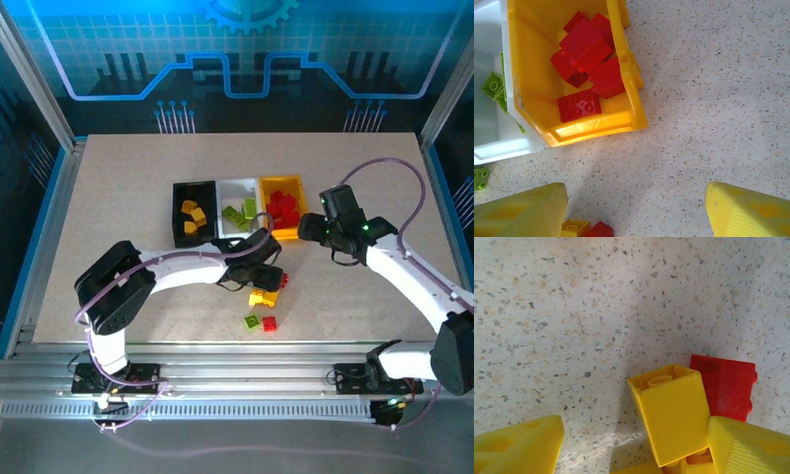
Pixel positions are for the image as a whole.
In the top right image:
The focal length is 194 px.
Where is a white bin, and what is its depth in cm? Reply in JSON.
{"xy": [503, 148], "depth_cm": 23.6}
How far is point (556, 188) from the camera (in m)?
0.082
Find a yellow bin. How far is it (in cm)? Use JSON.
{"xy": [528, 50], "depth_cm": 21.4}
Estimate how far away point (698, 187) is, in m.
0.211
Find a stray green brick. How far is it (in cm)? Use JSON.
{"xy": [480, 177], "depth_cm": 27.4}
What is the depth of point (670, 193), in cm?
21.8
